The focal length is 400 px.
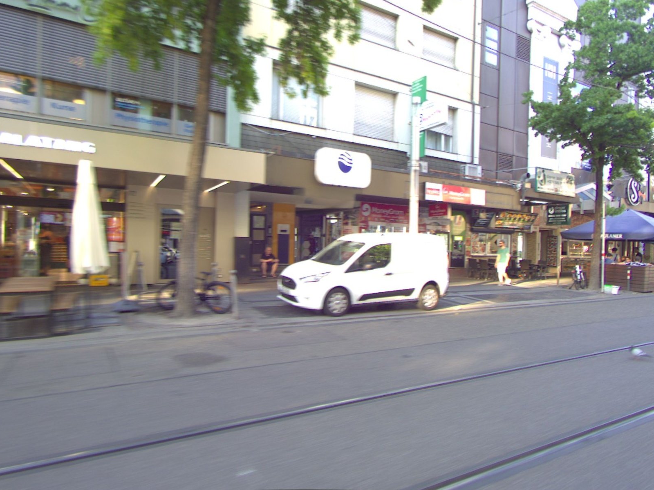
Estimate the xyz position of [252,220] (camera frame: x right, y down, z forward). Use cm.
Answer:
(-304, -96, 1621)

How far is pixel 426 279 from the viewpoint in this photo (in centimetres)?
1045

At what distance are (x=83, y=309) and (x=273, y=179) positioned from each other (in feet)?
18.1

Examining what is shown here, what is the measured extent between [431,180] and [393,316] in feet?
22.0

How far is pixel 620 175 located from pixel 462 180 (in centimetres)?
1205

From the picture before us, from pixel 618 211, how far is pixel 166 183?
65.0ft

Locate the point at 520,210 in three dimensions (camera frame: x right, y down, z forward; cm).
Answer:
(927, -162, 1980)

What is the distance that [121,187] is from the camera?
11799 millimetres

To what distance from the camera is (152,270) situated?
1170 cm

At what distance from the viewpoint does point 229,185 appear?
12.7 metres

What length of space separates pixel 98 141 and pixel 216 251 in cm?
484

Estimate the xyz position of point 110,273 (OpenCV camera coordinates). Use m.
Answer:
(-6.95, 0.88, 12.58)

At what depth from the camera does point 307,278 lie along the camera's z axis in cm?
877

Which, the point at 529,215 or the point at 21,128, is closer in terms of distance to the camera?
the point at 21,128

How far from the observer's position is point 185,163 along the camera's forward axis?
31.6 ft

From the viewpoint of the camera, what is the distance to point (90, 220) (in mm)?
7108

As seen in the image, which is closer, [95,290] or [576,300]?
[95,290]

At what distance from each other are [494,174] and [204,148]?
14846 millimetres

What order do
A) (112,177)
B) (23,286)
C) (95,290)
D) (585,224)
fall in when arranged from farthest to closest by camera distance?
(585,224) > (112,177) > (95,290) > (23,286)

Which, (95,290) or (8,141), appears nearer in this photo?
(8,141)

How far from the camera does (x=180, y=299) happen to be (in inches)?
316

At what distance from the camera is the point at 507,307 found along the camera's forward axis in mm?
10413

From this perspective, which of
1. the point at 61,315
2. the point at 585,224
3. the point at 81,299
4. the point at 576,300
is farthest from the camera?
the point at 585,224
